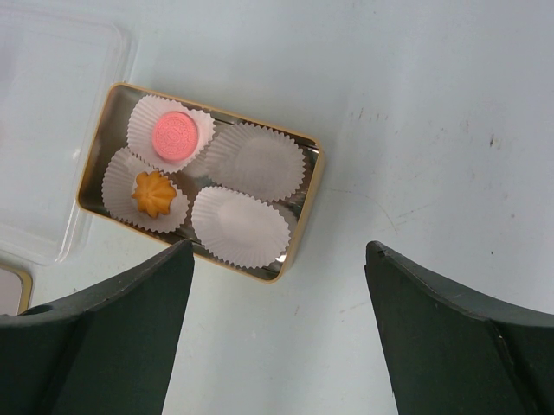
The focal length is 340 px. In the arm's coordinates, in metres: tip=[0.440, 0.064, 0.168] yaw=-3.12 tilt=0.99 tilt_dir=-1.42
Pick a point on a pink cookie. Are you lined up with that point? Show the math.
Pink cookie: pixel (176, 131)
Going straight down, the gripper lands at: (314, 243)
Error right in the picture ~ -0.115 m
Error up in the picture ~ 0.098 m
Picture right, in the arm's axes = (cos(yaw), sin(yaw)) = (cos(-3.12), sin(-3.12)) = (-1.000, -0.022)
Picture up, in the arm's axes = (-sin(yaw), cos(yaw)) = (0.022, -1.000)
Move = error right * picture right + error up * picture up = -0.115 * (-1.000, -0.022) + 0.098 * (0.022, -1.000) = (0.117, -0.095) m
Target = tip + move = (0.440, 0.064) + (0.117, -0.095) = (0.557, -0.031) m
Distance to move = sqrt(0.117**2 + (-0.095)**2) = 0.151 m
Lined up (within 0.02 m)? 0.151 >= 0.02, so no
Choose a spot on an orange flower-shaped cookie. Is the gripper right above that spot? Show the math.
Orange flower-shaped cookie: pixel (154, 194)
Going straight down, the gripper lands at: (314, 243)
Error right in the picture ~ -0.141 m
Error up in the picture ~ 0.045 m
Picture right, in the arm's axes = (cos(yaw), sin(yaw)) = (cos(-3.12), sin(-3.12)) = (-1.000, -0.022)
Picture up, in the arm's axes = (-sin(yaw), cos(yaw)) = (0.022, -1.000)
Move = error right * picture right + error up * picture up = -0.141 * (-1.000, -0.022) + 0.045 * (0.022, -1.000) = (0.142, -0.042) m
Target = tip + move = (0.440, 0.064) + (0.142, -0.042) = (0.582, 0.022) m
Distance to move = sqrt(0.142**2 + (-0.042)**2) = 0.148 m
Lined up (within 0.02 m)? 0.148 >= 0.02, so no
